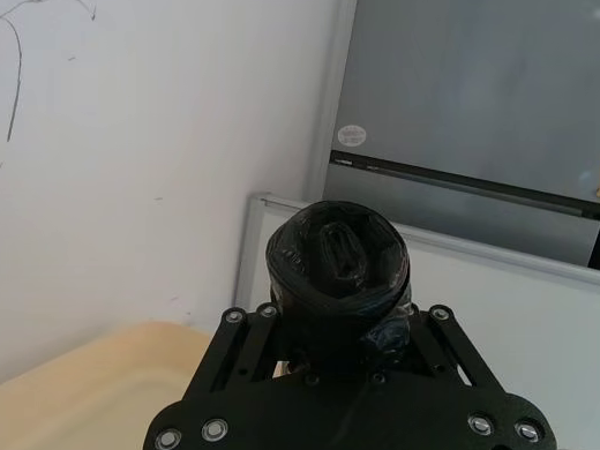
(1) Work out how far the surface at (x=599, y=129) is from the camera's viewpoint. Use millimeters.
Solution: Approximately 953 mm.
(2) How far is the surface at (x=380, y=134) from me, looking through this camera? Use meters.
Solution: Close to 1.087 m.
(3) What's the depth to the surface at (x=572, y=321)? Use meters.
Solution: Somewhere near 0.764 m.
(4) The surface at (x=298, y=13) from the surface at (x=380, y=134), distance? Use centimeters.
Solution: It's about 35.3 cm.
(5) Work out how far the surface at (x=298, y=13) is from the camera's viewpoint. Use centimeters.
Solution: Around 85.2 cm.
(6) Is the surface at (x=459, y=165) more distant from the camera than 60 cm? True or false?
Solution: True.
